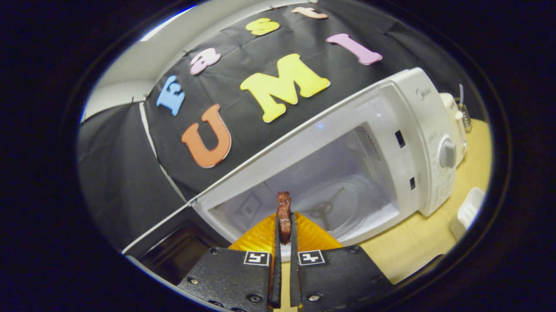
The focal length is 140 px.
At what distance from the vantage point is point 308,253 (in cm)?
6.4

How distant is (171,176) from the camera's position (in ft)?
1.994

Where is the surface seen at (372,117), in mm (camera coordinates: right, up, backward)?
(100, 50, -118)

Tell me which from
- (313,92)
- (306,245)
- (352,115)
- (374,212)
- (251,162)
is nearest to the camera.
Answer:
(306,245)

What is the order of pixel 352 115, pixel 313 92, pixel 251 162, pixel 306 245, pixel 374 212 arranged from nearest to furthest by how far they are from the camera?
pixel 306 245 → pixel 352 115 → pixel 251 162 → pixel 374 212 → pixel 313 92

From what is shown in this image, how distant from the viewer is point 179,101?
61.6 centimetres

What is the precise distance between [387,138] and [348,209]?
0.686ft

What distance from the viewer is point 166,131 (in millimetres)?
602

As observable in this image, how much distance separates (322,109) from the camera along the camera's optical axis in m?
0.514

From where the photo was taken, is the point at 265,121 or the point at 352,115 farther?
the point at 265,121

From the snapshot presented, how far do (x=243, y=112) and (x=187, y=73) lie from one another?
23.84 inches

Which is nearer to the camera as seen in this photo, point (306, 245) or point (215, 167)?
point (306, 245)

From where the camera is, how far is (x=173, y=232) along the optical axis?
12.1cm

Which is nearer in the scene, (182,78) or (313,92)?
(313,92)

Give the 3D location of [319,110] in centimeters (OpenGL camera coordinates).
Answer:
(16.4, 22.4, -51.9)

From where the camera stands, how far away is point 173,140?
60.8cm

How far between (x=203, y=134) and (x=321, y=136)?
2.161 ft

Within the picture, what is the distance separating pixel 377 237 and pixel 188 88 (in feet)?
3.552

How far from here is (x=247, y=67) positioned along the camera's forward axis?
54.7 centimetres

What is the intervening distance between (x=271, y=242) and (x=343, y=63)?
2.341ft

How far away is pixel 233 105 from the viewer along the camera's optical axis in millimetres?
599

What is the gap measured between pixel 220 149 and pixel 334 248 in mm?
653

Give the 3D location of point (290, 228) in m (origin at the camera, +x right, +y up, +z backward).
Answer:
(0.010, -0.069, -0.109)
